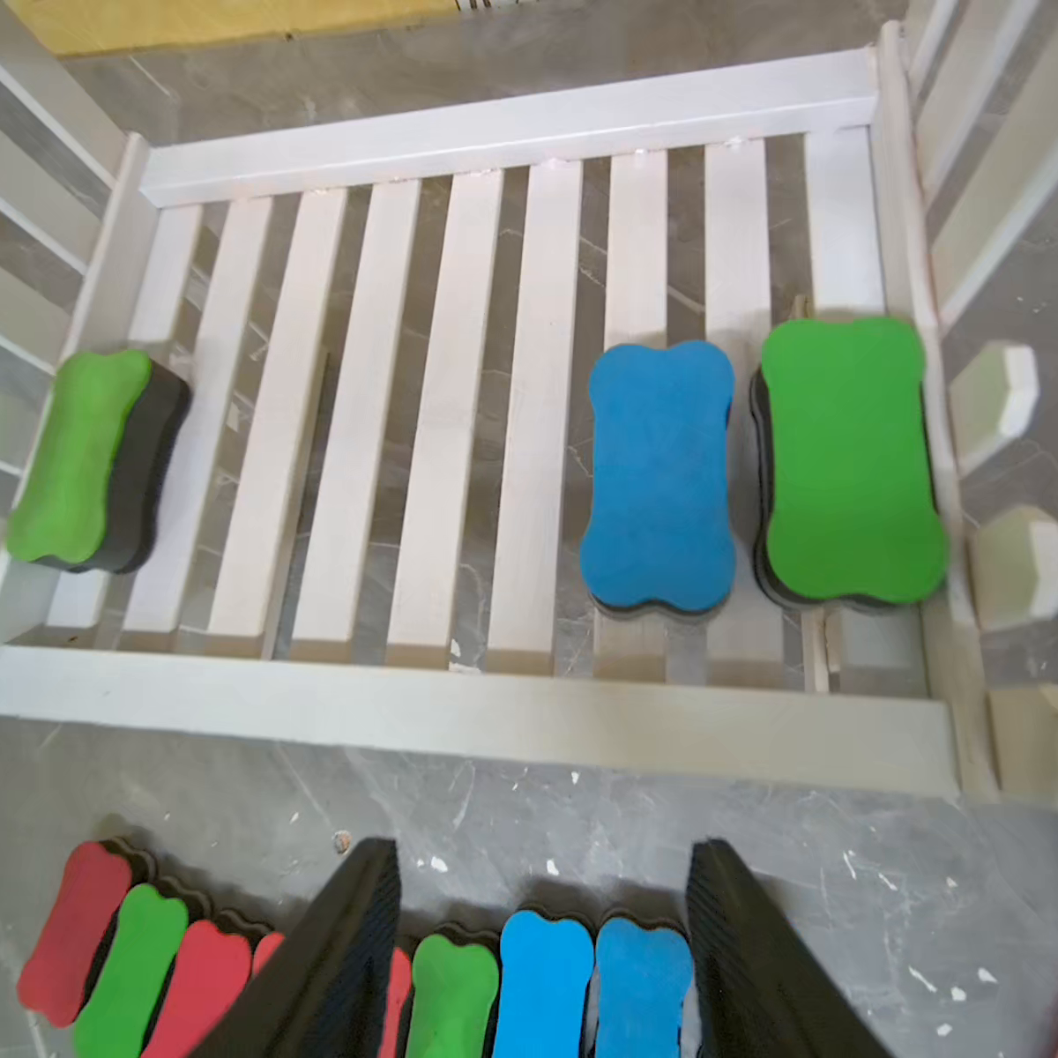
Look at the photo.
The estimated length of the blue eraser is 7 centimeters.
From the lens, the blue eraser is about 16 centimeters away.
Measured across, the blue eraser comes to 3 centimeters.
